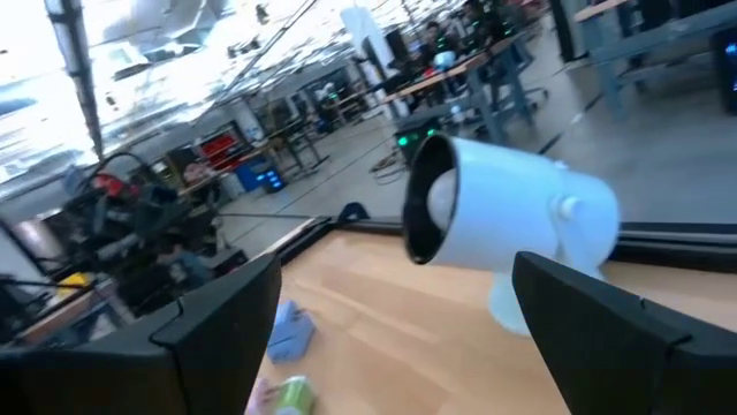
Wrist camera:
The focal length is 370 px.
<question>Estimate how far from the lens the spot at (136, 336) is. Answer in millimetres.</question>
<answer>61 mm or so.</answer>
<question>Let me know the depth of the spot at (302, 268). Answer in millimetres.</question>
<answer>That's 725 mm.</answer>
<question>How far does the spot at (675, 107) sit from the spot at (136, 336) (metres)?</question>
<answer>I'd say 3.421 m.</answer>
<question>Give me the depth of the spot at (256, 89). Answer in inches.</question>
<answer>It's roughly 198.8 in from the lens.</answer>
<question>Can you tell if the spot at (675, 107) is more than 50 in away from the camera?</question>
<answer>Yes.</answer>
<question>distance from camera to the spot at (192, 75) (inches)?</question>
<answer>The depth is 186.4 in.</answer>
